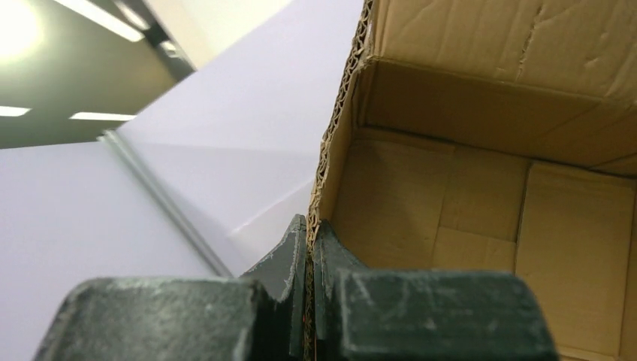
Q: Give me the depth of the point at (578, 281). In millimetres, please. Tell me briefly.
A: The depth of the point at (578, 281) is 201mm.
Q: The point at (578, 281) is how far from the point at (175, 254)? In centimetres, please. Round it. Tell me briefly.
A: Taking depth into account, the point at (175, 254) and the point at (578, 281) are 65cm apart.
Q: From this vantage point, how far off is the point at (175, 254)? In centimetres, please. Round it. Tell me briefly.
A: From the lens, the point at (175, 254) is about 66cm away.
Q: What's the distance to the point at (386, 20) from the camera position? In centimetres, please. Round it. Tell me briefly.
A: The point at (386, 20) is at a depth of 14cm.
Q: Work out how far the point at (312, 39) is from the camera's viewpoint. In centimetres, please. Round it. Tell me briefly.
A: From the lens, the point at (312, 39) is about 71cm away.
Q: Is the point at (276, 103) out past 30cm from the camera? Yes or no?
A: yes
